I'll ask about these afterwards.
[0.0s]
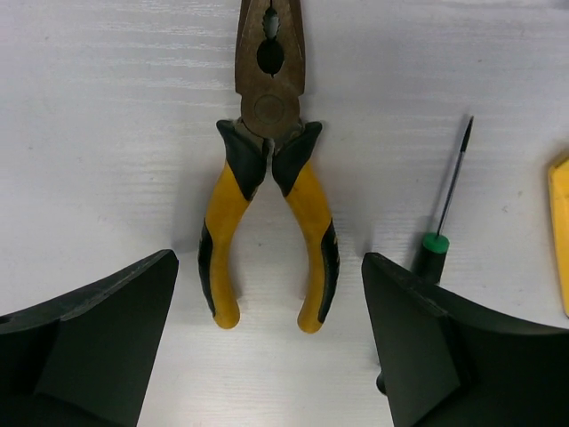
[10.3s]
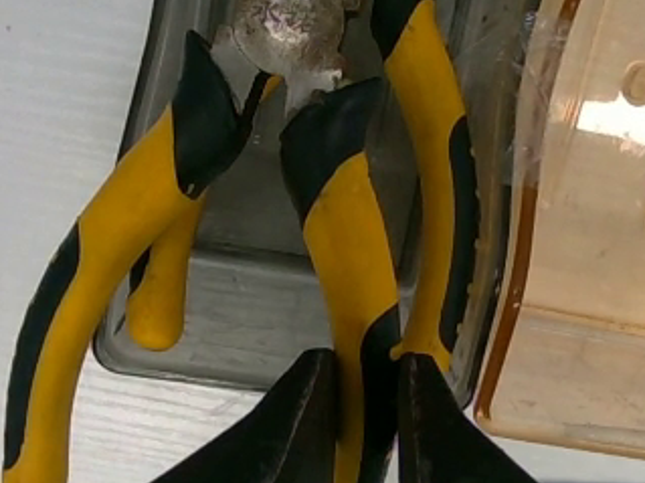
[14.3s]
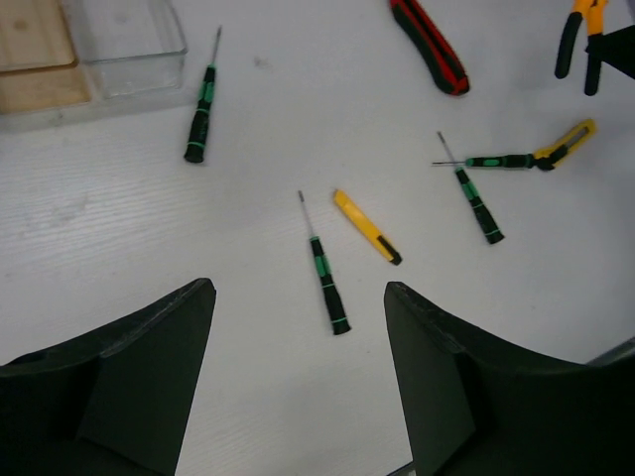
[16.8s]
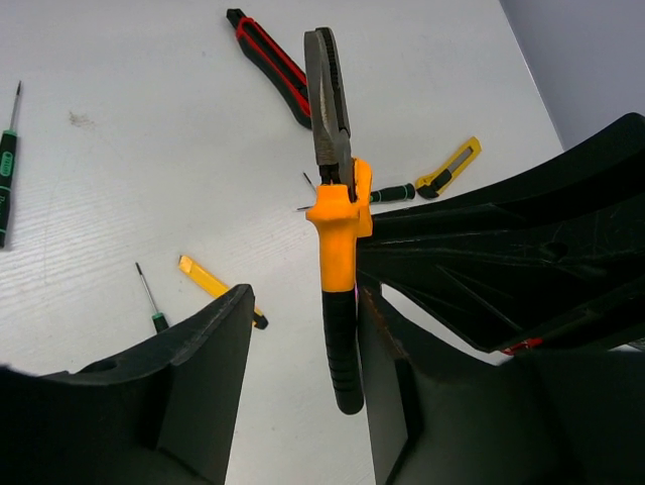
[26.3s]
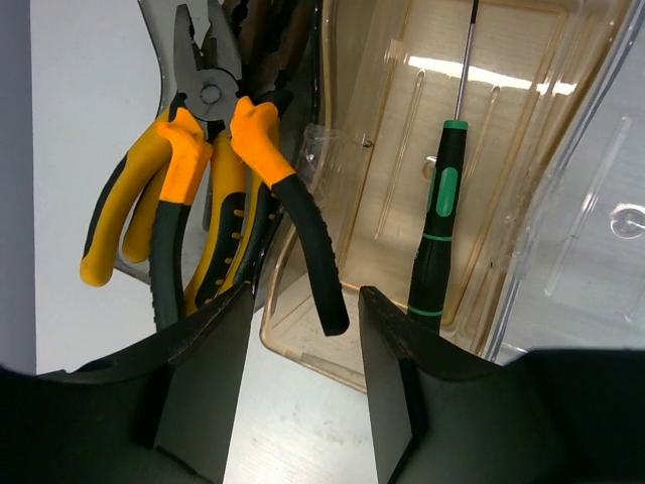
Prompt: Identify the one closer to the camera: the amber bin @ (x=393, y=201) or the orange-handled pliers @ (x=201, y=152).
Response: the orange-handled pliers

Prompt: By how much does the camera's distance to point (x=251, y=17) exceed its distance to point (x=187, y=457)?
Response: 8.1 cm

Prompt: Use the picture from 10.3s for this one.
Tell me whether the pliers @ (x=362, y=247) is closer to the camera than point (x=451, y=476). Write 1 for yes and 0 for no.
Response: 0

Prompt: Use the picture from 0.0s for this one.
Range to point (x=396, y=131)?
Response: 11.9 cm

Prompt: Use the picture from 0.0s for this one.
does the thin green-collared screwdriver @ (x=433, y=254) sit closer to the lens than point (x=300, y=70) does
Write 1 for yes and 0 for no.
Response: 0

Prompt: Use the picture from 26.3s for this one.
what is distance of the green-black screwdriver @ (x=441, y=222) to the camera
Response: 17.0 cm

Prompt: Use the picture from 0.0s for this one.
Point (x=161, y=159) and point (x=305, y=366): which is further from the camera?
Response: point (x=305, y=366)

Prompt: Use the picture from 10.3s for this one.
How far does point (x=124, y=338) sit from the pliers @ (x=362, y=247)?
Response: 5.8 cm

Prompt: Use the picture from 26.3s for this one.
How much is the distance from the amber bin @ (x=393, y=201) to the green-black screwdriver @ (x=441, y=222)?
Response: 2.9 cm

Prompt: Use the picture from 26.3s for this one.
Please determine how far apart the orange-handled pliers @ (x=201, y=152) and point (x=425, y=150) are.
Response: 9.8 cm

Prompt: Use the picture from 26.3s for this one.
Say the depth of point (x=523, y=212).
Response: 13.3 cm

